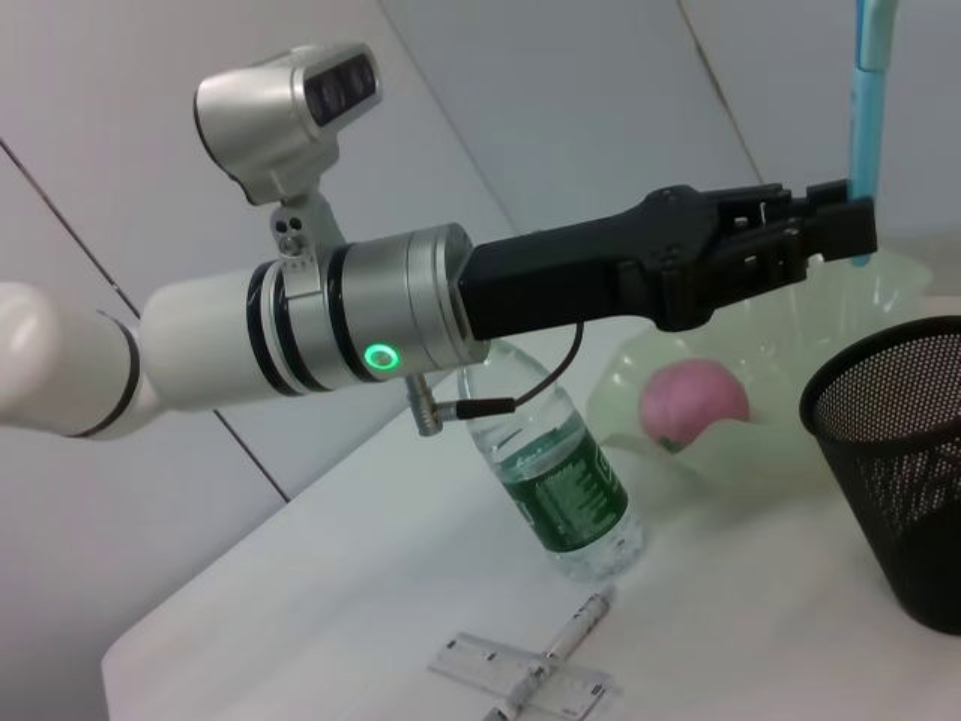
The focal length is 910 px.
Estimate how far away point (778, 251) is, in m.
0.338
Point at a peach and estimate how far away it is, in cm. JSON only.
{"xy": [692, 404], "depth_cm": 55.2}
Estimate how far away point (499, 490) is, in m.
0.704
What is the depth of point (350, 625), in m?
0.649
